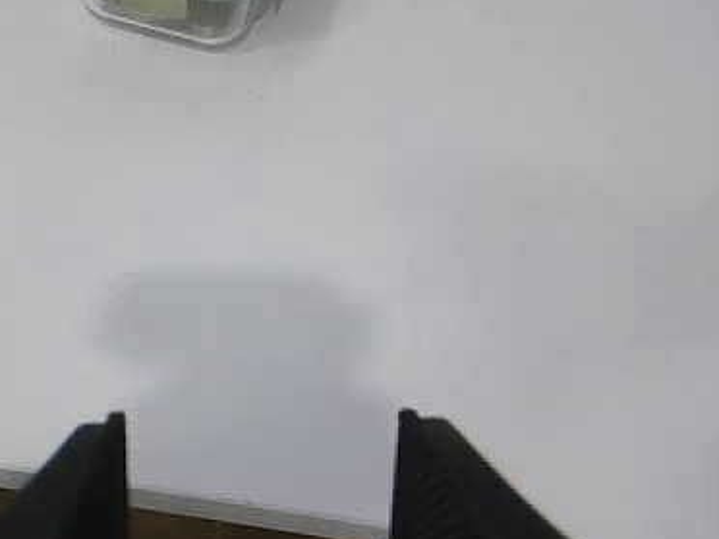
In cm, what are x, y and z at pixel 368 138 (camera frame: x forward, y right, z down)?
(43.4, 0.4, -6.0)

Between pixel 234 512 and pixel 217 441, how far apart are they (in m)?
0.026

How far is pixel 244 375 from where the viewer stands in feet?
1.149

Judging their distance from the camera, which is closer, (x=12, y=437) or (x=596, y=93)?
(x=12, y=437)

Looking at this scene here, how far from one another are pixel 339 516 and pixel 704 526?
128mm

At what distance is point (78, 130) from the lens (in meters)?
0.410

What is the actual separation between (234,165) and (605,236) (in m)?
0.162

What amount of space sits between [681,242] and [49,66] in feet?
0.959

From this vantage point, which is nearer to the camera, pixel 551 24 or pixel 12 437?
pixel 12 437

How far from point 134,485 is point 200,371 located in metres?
0.050

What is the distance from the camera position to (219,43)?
454 millimetres

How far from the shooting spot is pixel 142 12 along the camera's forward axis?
0.431 meters

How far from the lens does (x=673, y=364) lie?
1.260 feet

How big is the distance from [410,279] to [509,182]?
74mm

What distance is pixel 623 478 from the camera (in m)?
0.351

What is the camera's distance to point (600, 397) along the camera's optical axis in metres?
0.370

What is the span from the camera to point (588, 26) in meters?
0.503

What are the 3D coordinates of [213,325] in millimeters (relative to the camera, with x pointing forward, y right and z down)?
(361, -56, 22)

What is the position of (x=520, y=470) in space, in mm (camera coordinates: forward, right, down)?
(346, 57, 72)

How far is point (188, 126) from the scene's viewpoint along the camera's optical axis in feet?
1.383

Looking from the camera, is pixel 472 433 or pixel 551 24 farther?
pixel 551 24
